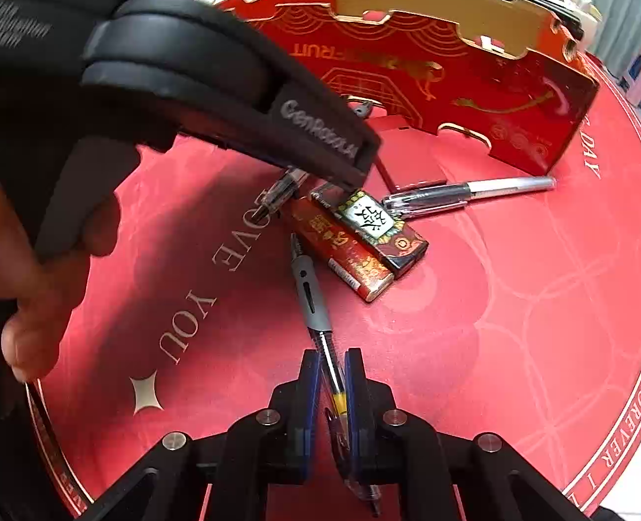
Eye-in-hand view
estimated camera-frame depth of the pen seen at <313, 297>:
137 mm
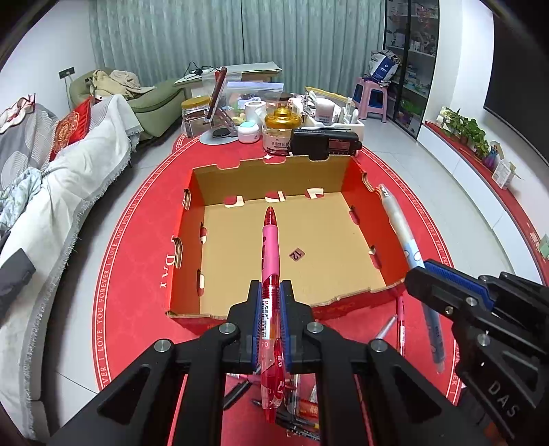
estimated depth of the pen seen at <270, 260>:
125 mm
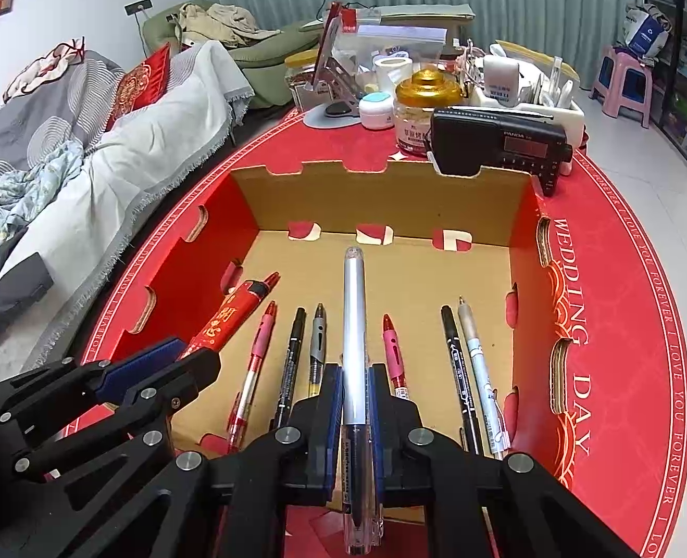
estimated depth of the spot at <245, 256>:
337 mm
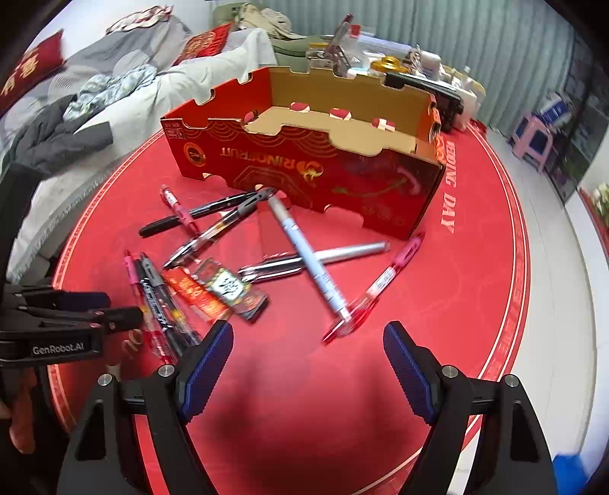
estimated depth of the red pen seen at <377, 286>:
172 mm
